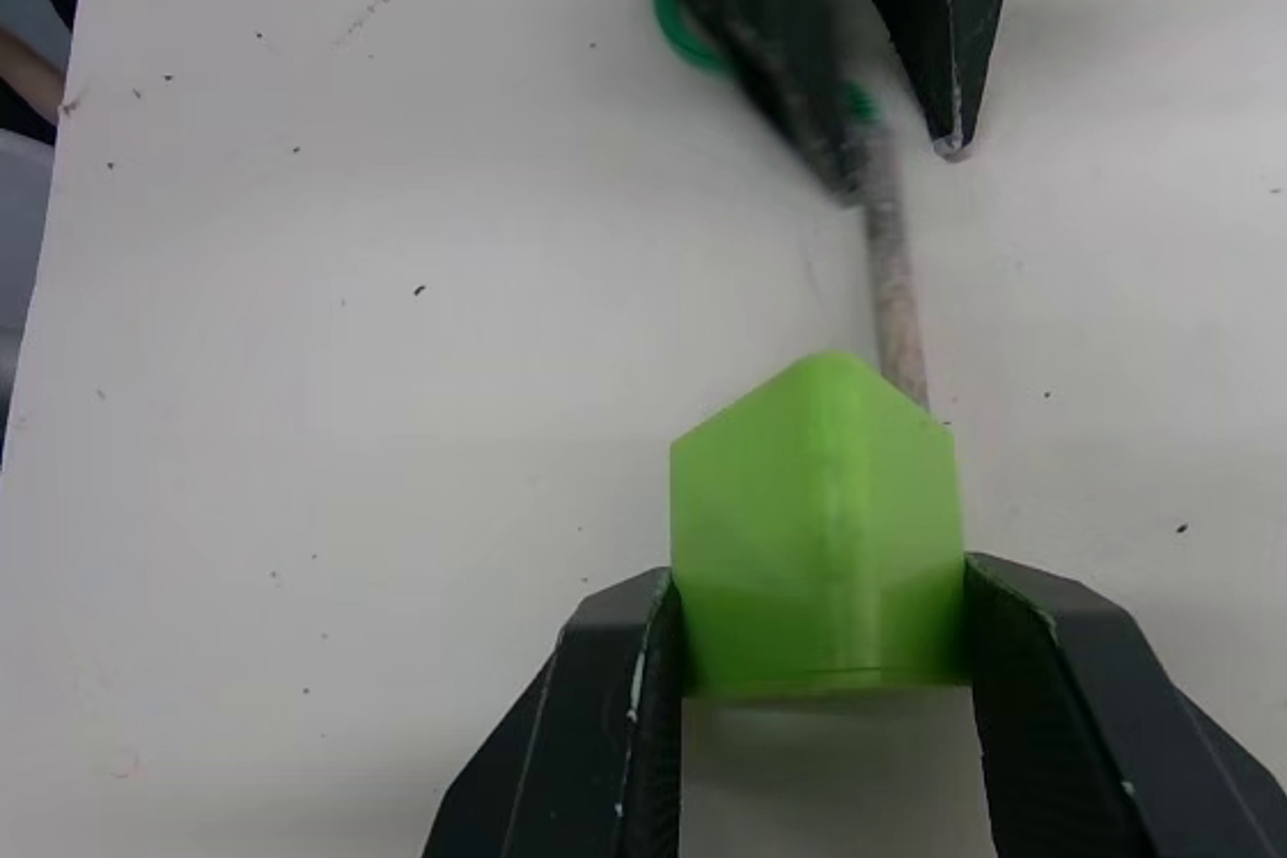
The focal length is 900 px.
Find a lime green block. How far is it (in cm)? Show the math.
Location: (817, 519)
Edges: (817, 356), (817, 691)
Apparent size = 691 - 356 = 335 px
True size: about 3.0 cm
Depth = focal length * true size / apparent size = 900 * 3.0 / 335 = 8.1 cm
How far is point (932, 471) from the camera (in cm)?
9.2
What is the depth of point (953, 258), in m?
0.12
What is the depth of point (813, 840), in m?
0.09
